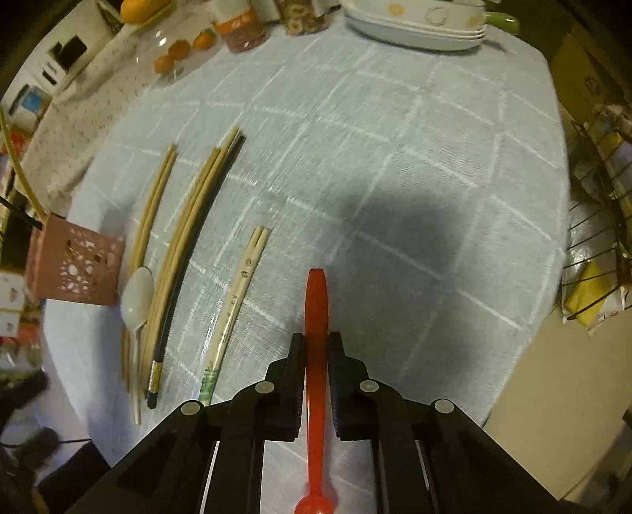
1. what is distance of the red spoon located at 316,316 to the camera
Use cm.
Around 12.4 cm
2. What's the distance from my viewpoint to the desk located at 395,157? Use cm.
Around 14.6 cm
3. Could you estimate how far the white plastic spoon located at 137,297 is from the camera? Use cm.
Around 16.3 cm
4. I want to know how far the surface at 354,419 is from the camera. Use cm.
Around 6.7 cm
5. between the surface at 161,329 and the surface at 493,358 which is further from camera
The surface at 161,329
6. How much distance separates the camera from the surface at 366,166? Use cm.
Around 14.9 cm
